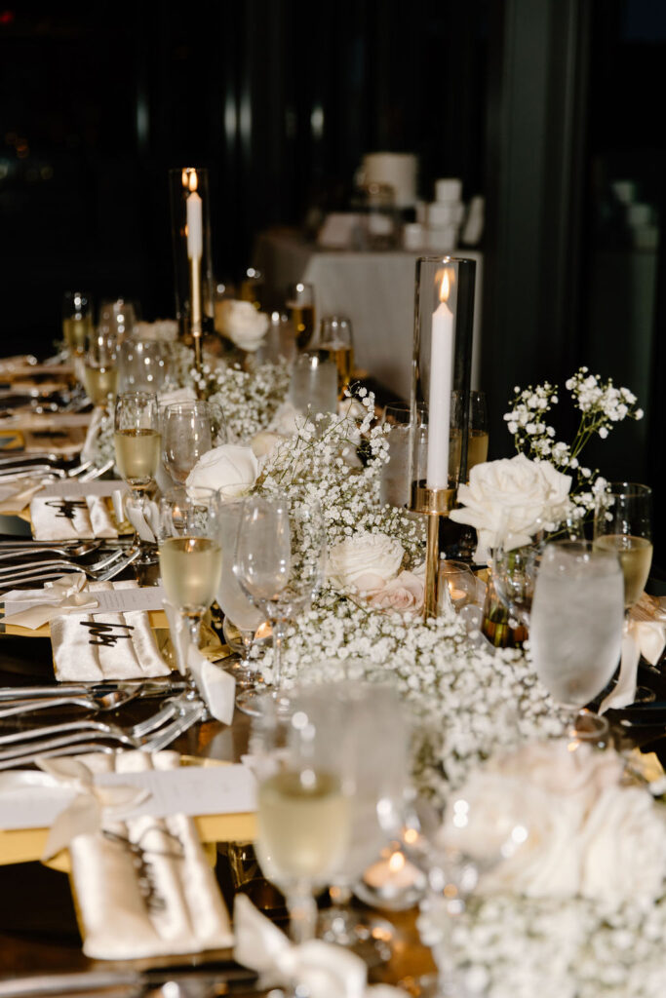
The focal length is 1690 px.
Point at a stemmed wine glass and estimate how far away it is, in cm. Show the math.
Pixel: (364, 789)
Opposite edges: (354, 945), (368, 683)
Apparent span = sqrt((368 - 354)**2 + (945 - 683)**2) = 262 px
Real span ~ 17.4 cm
Depth = focal length * real span / apparent span = 1690 * 17.4 / 262 = 112.2 cm
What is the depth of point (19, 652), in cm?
162.2
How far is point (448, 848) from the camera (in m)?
1.164
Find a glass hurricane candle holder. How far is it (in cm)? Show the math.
Pixel: (438, 394)
Opposite edges: (431, 616), (447, 256)
Apparent span = sqrt((447 - 431)**2 + (616 - 256)**2) = 360 px
Real span ~ 33.1 cm
Depth = focal length * real span / apparent span = 1690 * 33.1 / 360 = 155.4 cm
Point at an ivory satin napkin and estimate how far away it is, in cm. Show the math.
Pixel: (134, 867)
Opposite edges: (76, 759), (181, 951)
Apparent span = sqrt((181 - 76)**2 + (951 - 759)**2) = 219 px
Real span ~ 16.1 cm
Depth = focal length * real span / apparent span = 1690 * 16.1 / 219 = 124.2 cm
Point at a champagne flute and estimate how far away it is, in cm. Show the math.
Pixel: (301, 803)
Opposite edges: (299, 941), (301, 700)
Apparent span = sqrt((301 - 299)**2 + (941 - 700)**2) = 241 px
Real span ~ 15.7 cm
Depth = focal length * real span / apparent span = 1690 * 15.7 / 241 = 110.1 cm
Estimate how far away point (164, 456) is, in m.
1.910
